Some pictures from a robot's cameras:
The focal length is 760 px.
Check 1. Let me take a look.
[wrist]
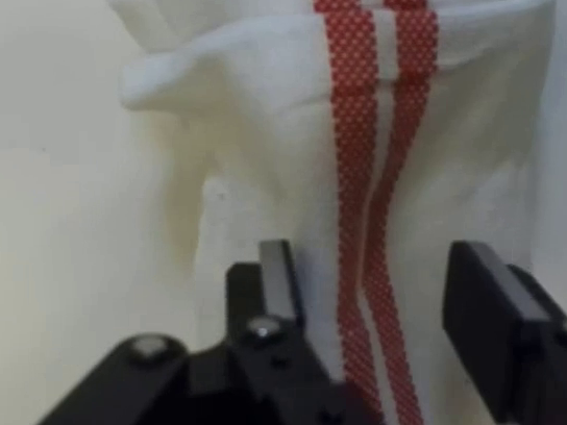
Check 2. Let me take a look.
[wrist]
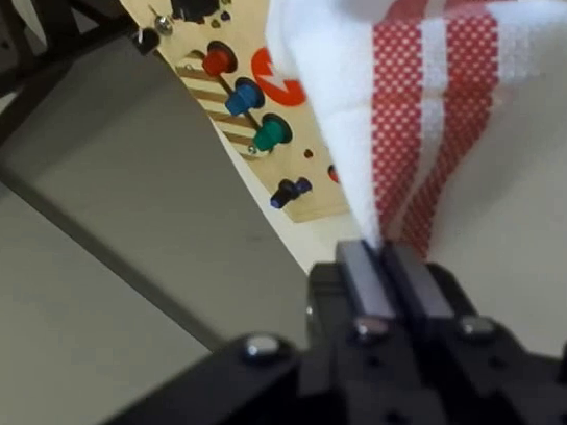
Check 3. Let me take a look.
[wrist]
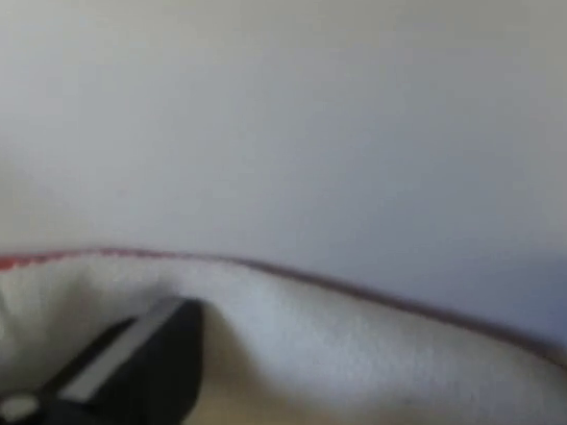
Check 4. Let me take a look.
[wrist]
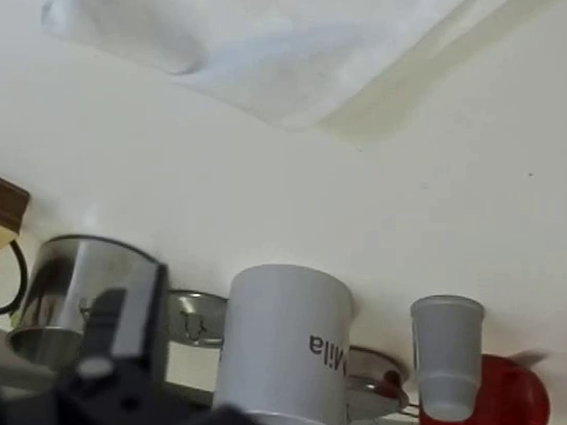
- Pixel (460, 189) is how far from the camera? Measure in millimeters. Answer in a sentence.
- Along the camera's viewing axis, pixel (460, 189) is 412 mm out.
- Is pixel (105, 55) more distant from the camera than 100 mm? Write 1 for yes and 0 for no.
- 1
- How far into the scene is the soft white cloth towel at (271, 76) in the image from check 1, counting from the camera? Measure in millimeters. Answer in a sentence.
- Along the camera's viewing axis, the soft white cloth towel at (271, 76) in the image from check 1 is 168 mm out.
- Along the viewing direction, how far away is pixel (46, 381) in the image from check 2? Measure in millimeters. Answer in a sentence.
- The camera is separated from pixel (46, 381) in the image from check 2 by 1527 mm.
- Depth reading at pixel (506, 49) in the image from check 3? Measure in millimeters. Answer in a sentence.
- Pixel (506, 49) in the image from check 3 lies at roughly 145 mm from the camera.
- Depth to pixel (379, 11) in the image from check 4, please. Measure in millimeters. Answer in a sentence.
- The depth of pixel (379, 11) in the image from check 4 is 310 mm.
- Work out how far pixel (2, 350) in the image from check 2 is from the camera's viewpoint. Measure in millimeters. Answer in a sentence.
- The camera sees pixel (2, 350) in the image from check 2 at a depth of 1548 mm.
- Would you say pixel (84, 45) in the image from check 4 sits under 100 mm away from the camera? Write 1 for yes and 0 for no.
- 0
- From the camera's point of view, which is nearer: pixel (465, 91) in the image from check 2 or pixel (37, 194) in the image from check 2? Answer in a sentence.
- Looking at pixel (465, 91) in the image from check 2 and pixel (37, 194) in the image from check 2, the camera sits closer to pixel (465, 91) in the image from check 2.
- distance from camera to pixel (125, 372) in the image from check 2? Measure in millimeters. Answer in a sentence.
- In camera coordinates, pixel (125, 372) in the image from check 2 has a depth of 1561 mm.
